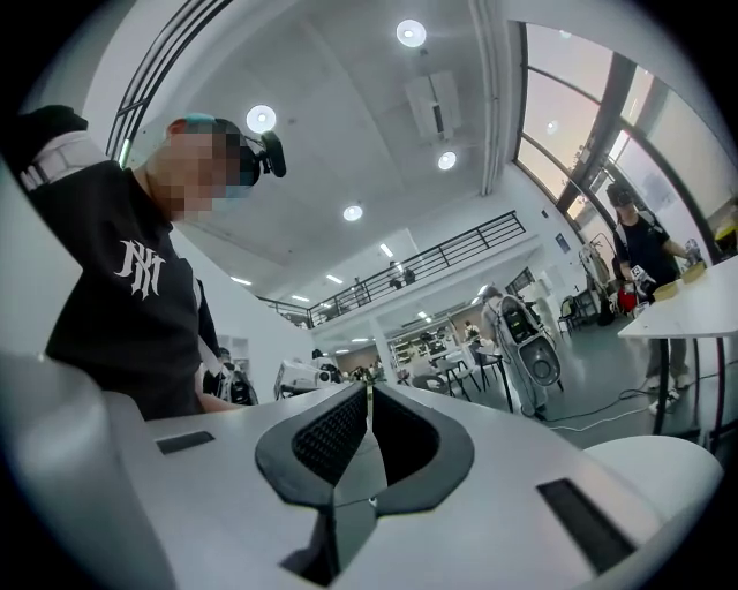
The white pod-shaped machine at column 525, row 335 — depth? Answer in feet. 4.0 feet
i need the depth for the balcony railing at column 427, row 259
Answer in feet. 16.1 feet
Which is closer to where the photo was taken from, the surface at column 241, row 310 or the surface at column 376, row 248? the surface at column 241, row 310
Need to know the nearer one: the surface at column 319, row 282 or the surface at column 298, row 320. the surface at column 298, row 320
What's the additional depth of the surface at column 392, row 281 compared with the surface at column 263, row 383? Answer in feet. 9.4 feet
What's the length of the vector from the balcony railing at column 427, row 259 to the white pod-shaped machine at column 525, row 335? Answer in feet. 13.1 feet
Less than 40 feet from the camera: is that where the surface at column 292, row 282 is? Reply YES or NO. YES
